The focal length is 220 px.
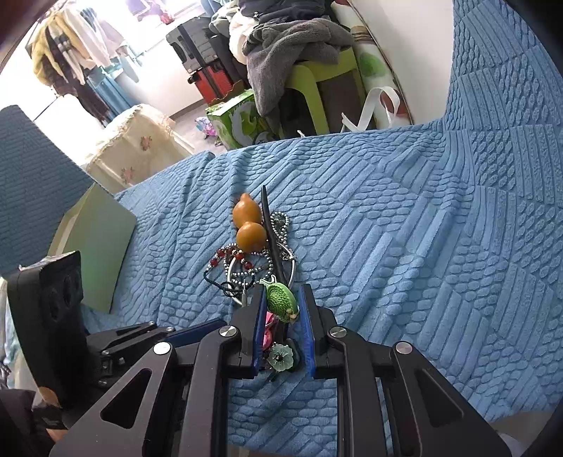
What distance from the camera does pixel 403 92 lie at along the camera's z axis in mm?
430

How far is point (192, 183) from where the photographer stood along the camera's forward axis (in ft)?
0.99

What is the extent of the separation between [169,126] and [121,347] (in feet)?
2.71

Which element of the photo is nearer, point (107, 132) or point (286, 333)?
point (286, 333)

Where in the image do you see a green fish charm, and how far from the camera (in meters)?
[282, 299], 0.122 meters

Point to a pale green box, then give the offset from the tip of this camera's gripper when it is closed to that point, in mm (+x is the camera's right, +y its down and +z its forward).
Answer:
(95,246), offset (-273, -19, 105)

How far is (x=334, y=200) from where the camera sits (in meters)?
0.21

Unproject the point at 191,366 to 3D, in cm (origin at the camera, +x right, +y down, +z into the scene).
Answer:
(-3.1, 4.7, 6.2)

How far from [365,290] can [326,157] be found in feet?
0.54

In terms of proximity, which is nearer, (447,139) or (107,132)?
(447,139)

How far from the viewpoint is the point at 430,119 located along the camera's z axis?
14.00 inches

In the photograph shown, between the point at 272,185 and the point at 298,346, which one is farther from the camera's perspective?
the point at 272,185

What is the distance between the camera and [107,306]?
0.24 meters

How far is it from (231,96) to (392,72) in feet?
1.81

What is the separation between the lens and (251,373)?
65mm

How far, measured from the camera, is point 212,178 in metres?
0.28

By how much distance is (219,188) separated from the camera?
0.27 meters

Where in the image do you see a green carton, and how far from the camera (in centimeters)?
(243, 116), 64.8 centimeters

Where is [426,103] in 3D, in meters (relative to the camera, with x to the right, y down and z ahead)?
(0.338, -0.300, 0.342)

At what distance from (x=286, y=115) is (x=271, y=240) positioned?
61.7 centimetres
